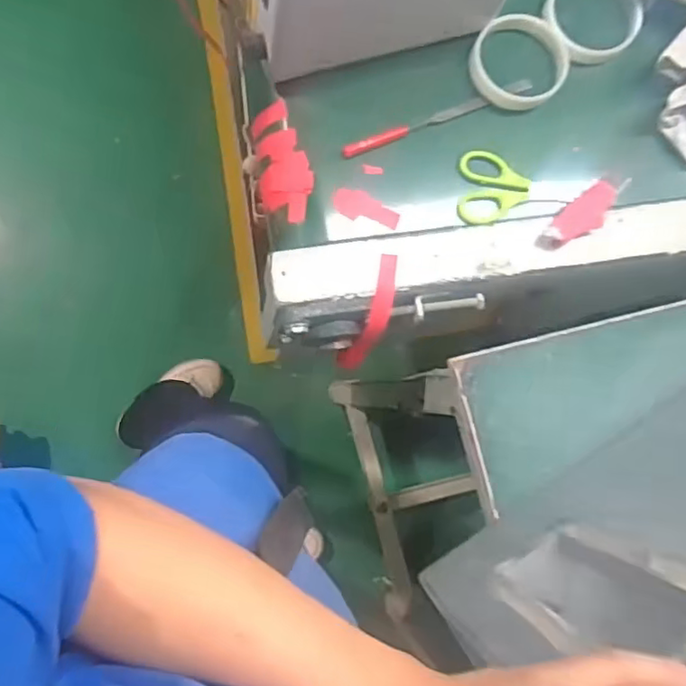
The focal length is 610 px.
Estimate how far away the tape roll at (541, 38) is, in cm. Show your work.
Edges: (467, 63), (571, 63)
True size across the line of sight ≈ 9.2 cm
Size in the image = 571 − 467 = 104 px
Distance from the camera = focal length × true size / size in the image = 610 × 9.2 / 104 = 54.0 cm
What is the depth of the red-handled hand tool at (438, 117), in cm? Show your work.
Edges: (341, 155), (532, 85)
True size across the line of sight ≈ 17.9 cm
Size in the image = √((532 − 341)² + (155 − 85)²) = 203 px
Distance from the camera = focal length × true size / size in the image = 610 × 17.9 / 203 = 53.8 cm
